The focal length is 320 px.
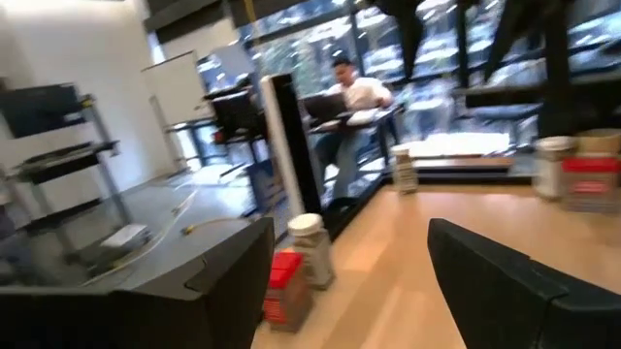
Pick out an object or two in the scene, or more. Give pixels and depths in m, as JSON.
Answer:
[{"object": "white-capped jar", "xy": [310, 249], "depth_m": 0.446}, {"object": "red packet", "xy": [284, 285], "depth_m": 0.383}]

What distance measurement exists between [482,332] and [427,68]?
333.7 centimetres

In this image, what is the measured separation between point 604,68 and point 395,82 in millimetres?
2541

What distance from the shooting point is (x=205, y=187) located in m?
4.553

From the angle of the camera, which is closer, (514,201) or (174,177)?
(514,201)

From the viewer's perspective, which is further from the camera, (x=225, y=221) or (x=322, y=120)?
(x=225, y=221)

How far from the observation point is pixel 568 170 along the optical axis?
497 mm

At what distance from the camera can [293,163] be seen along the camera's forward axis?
1509 millimetres

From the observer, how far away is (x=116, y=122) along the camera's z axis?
434.0 centimetres

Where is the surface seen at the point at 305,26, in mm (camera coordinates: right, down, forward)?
(-92, -1689, 3491)

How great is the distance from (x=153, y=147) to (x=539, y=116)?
16.707ft

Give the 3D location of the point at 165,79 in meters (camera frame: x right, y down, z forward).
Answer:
(-1.775, -1.178, 3.749)

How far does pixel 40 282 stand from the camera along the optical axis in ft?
8.643

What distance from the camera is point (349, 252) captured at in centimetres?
54.8

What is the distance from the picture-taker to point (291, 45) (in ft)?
11.915

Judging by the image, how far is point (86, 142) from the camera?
3258 mm

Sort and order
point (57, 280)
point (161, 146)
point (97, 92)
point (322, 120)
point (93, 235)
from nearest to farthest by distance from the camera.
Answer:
1. point (322, 120)
2. point (57, 280)
3. point (93, 235)
4. point (97, 92)
5. point (161, 146)

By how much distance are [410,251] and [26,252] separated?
12.079 feet
